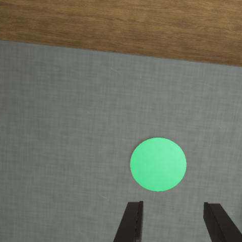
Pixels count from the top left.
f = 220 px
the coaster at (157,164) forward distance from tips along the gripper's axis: 25 cm
